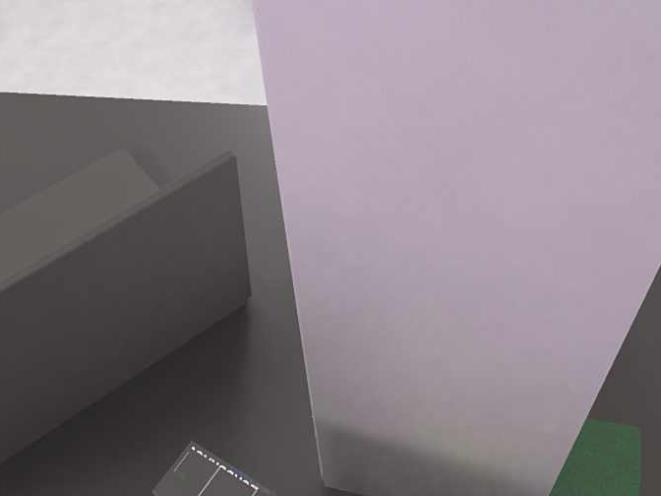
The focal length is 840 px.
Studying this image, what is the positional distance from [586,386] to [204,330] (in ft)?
1.356

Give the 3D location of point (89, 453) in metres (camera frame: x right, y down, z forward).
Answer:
(-0.204, 0.173, 0.716)

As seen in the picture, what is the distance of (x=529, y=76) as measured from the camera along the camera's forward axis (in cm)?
29.2

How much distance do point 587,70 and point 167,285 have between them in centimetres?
45.6

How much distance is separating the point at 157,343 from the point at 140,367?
0.101 ft

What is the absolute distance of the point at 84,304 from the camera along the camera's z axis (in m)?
0.616

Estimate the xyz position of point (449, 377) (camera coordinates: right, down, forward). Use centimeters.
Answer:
(6.8, 7.5, 48.5)

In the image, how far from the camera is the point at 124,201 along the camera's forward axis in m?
0.860

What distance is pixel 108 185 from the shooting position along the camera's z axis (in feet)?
2.864

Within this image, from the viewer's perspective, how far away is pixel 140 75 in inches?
90.53

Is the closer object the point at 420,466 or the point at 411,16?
the point at 411,16

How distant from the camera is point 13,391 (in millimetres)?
640

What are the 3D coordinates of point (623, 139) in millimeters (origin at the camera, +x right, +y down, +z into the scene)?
(107, -40, 304)

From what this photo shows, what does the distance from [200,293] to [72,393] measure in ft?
0.435

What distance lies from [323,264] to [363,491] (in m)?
0.318

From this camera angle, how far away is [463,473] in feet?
1.952

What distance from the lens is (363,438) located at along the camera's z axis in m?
0.589

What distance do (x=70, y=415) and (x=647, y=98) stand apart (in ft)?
1.933

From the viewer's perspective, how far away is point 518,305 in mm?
408
